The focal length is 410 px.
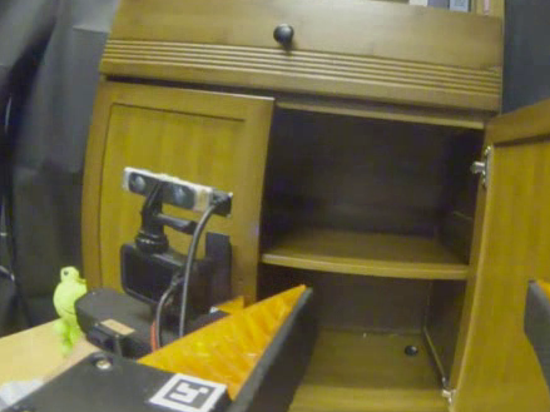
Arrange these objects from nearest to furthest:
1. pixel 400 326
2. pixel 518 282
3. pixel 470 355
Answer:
pixel 518 282 → pixel 470 355 → pixel 400 326

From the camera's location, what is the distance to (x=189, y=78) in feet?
1.665

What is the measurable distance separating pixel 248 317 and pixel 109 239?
0.490 meters

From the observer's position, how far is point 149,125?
0.536 metres

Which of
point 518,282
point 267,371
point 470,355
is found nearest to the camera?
point 267,371

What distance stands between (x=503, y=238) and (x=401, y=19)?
0.356 meters

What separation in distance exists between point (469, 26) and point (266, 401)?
21.89 inches

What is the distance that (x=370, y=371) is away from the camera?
0.758 metres

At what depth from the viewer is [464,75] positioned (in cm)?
46.3

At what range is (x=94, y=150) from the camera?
0.548 m

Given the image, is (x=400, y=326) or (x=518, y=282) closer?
(x=518, y=282)

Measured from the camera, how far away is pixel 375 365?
0.780 metres

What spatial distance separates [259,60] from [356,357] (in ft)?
2.277

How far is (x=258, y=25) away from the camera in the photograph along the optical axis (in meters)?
0.490

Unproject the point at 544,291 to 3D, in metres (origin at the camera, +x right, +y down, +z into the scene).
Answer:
(0.097, 0.042, 0.125)

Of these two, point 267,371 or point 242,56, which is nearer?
point 267,371

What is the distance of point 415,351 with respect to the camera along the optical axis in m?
0.806

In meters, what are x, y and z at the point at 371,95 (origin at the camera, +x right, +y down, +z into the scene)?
(0.120, -0.158, 0.481)

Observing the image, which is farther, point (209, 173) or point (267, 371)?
point (209, 173)

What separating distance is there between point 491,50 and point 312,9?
0.262m

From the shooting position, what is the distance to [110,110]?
53.9cm

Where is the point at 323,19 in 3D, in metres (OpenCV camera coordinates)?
(0.053, -0.278, 0.478)

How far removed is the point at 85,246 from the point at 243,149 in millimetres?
309
